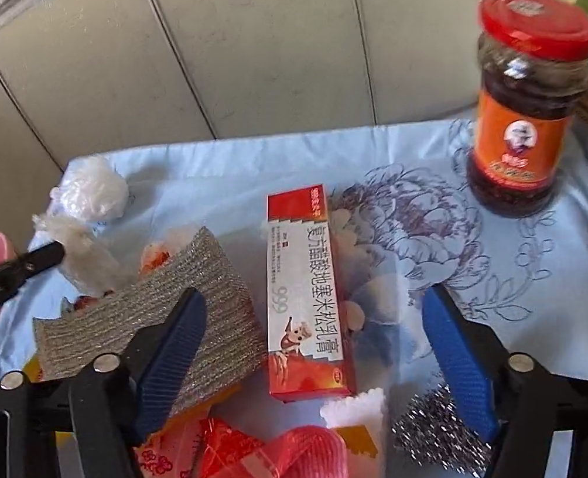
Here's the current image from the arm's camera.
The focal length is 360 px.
**what depth is pixel (71, 353) at
Answer in cm. Round it. Write numbers in words.**
Sixteen centimetres

**What's the 3D distance pixel (169, 137) to pixel (472, 394) in cm? Round it. Write numbers in words.**
Eighty-three centimetres

**distance from camera to pixel (413, 347) in cm? Round it. Write numbers in words.**
Nineteen centimetres

**So how far away from us is pixel (169, 137) in this picture in cm? Round it. Write numbers in words.**
Seventy-nine centimetres

**Let me know whether pixel (246, 390) is farther from the camera than 30 centimetres.**
Nope

